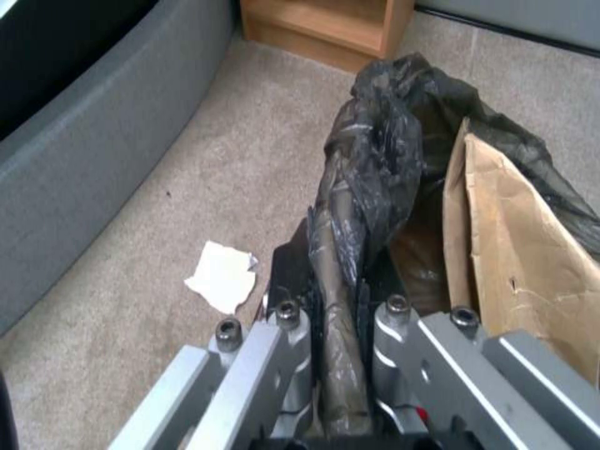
Which has more distance from the camera: the spot at pixel <572, 39> or the spot at pixel <69, 332>?
spot at pixel <572, 39>
What distance is the spot at pixel <203, 25> from the camera at? [mm] No need to be exact. Leave out the unit.
694
Verify: the spot at pixel <73, 192> has smaller depth from the camera than the spot at pixel <154, 95>.
Yes.
Tell me the distance between the spot at pixel <24, 327> and the spot at pixel <203, 25>. [mm] No need to be exact. Leave out the unit.
567
What distance is the spot at pixel <24, 327> from the camera at? [mm] No need to be exact. Leave out the unit.
519
Q: distance between the spot at pixel <572, 39> and the spot at pixel <161, 277>? [mm] No need to be exact. Leave out the unit.
1058
